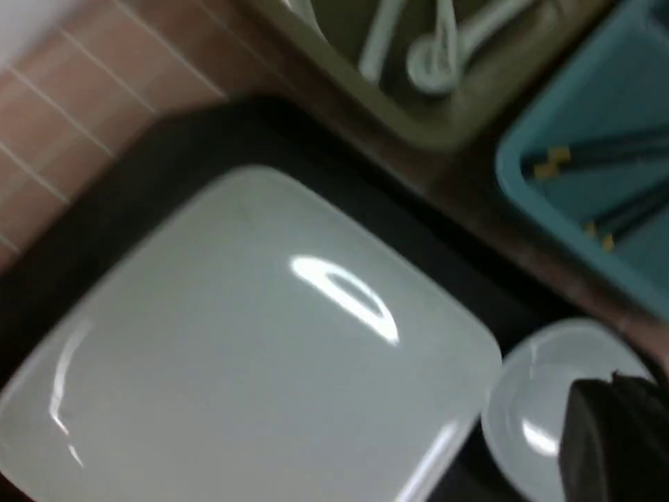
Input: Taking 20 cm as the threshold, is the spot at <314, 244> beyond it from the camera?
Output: Yes
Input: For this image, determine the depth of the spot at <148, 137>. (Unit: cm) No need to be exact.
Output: Roughly 38 cm.
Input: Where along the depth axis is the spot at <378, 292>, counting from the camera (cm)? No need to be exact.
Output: 40 cm from the camera.
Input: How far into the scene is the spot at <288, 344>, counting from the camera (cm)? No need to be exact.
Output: Looks like 38 cm.
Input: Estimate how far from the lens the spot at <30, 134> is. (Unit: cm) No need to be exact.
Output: About 37 cm from the camera.
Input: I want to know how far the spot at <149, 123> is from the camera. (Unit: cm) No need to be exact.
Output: 38 cm or so.
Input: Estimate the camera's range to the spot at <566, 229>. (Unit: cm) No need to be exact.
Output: That's 35 cm.
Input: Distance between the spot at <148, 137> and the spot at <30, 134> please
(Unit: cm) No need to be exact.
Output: About 6 cm, straight-line.
